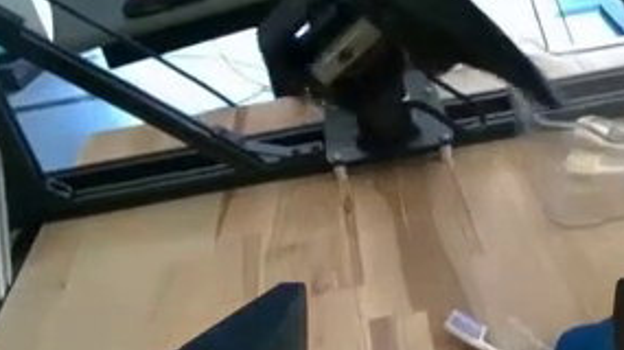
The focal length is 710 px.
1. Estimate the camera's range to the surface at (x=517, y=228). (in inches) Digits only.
23.2
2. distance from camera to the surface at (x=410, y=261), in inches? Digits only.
23.0
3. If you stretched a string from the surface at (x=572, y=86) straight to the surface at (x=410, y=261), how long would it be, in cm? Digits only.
30.4
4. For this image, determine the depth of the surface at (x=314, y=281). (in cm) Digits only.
59.1
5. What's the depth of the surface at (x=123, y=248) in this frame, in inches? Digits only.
27.2
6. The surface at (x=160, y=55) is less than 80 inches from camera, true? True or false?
true
